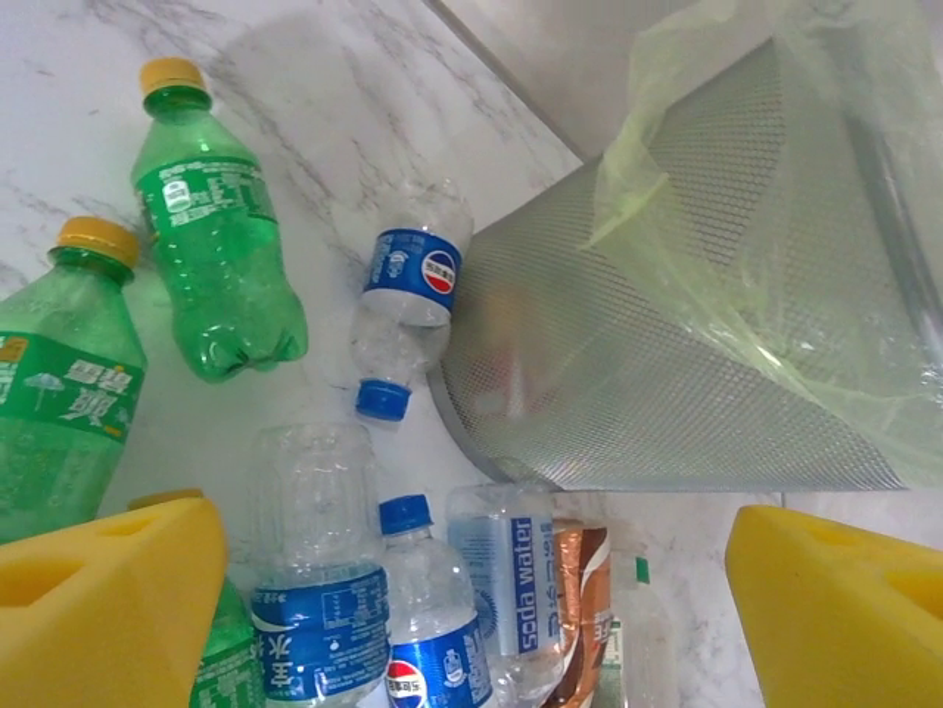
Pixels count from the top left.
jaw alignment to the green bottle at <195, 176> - left by 131 millimeters and up by 13 millimeters
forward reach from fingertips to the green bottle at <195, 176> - 199 millimeters
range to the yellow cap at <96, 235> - 241 millimeters
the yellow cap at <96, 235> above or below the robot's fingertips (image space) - above
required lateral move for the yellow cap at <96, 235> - left
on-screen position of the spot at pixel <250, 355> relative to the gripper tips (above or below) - above
